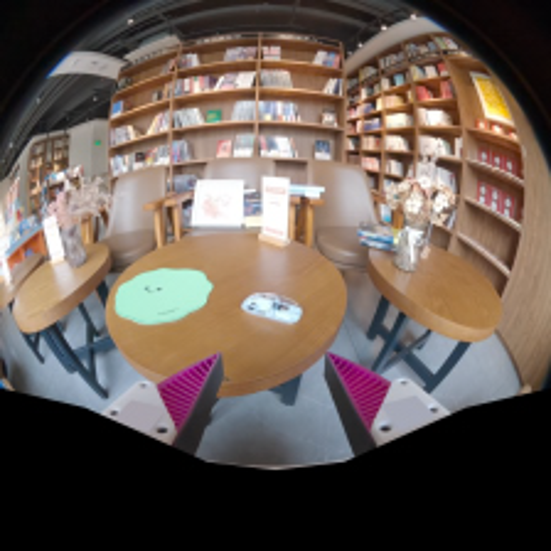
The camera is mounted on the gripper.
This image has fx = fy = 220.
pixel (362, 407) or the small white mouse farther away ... the small white mouse
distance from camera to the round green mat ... 439 millimeters
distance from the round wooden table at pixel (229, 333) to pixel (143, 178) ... 1332 millimeters
